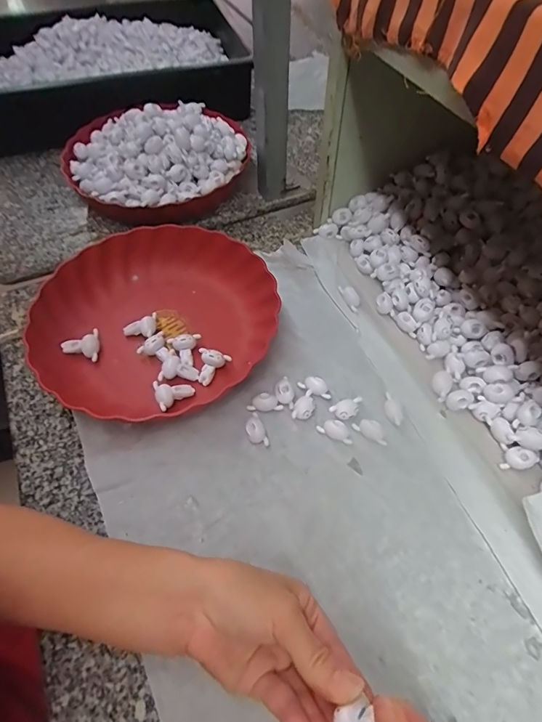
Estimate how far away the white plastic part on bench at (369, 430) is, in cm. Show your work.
Endpoints: (353, 423), (384, 445)
Real span ≈ 3.5 cm
Apparent span = √((384 − 353)² + (445 − 423)²) = 38 px
Focal length ≈ 410 px
Distance from the camera = focal length × real span ÷ apparent span = 410 × 3.5 ÷ 38 = 37.8 cm
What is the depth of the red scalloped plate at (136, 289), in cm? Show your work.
Endpoints: (26, 325), (278, 325)
Real span ≈ 26.9 cm
Apparent span = 278 − 26 = 252 px
Distance from the camera = focal length × real span ÷ apparent span = 410 × 26.9 ÷ 252 = 43.8 cm
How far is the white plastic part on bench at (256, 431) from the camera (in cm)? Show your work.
Endpoints: (252, 412), (266, 447)
Real span ≈ 3.5 cm
Apparent span = √((266 − 252)² + (447 − 412)²) = 38 px
Distance from the camera = focal length × real span ÷ apparent span = 410 × 3.5 ÷ 38 = 37.8 cm
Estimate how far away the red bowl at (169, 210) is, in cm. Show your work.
Endpoints: (60, 164), (250, 159)
Real span ≈ 25.4 cm
Apparent span = √((250 − 60)² + (164 − 159)²) = 190 px
Distance from the camera = focal length × real span ÷ apparent span = 410 × 25.4 ÷ 190 = 54.8 cm
